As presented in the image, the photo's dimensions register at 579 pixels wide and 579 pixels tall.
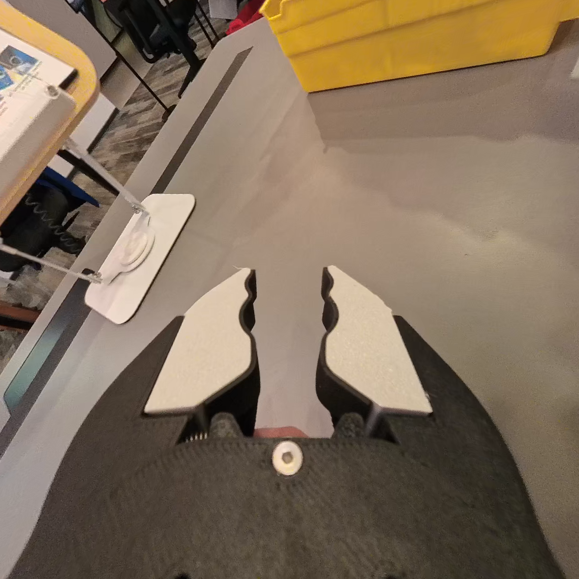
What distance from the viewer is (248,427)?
0.664 feet

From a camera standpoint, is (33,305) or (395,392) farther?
(33,305)

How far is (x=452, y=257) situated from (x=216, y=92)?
1.947 feet

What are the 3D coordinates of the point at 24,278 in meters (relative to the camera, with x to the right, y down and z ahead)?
(-2.933, -0.122, 2.693)

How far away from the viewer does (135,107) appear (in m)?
3.533

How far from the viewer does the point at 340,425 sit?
0.188 feet

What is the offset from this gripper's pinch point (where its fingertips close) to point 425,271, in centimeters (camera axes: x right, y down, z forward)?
(10.6, -0.4, 4.7)

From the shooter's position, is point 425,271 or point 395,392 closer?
point 395,392

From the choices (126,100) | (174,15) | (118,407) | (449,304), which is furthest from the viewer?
(126,100)

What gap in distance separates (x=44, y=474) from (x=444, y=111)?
60.6cm

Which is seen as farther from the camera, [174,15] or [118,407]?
[174,15]

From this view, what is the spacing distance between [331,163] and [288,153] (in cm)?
7.7

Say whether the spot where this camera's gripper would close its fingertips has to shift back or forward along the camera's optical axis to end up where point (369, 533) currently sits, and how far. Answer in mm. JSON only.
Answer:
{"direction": "back", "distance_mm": 103}

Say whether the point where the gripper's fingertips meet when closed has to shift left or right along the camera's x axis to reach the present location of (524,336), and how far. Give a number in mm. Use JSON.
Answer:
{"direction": "right", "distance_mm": 144}

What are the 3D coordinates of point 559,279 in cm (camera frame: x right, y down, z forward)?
(16.9, -0.7, 15.2)

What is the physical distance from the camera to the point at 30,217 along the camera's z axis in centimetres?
128.4

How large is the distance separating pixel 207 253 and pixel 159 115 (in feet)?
11.668

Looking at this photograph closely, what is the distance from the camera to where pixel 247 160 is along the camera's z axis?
36.4cm

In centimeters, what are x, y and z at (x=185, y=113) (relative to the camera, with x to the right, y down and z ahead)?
(-24.0, -40.4, 55.8)

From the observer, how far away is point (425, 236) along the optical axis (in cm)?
20.0

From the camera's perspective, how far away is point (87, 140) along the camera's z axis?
11.654 ft

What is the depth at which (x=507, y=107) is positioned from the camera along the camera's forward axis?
21.1cm

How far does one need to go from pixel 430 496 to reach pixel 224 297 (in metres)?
0.085

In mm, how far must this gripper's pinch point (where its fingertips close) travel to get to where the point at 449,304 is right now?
120

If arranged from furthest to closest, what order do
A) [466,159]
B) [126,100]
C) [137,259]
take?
1. [126,100]
2. [137,259]
3. [466,159]

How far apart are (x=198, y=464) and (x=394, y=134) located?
0.316 metres

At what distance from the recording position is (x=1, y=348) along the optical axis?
2.255 m
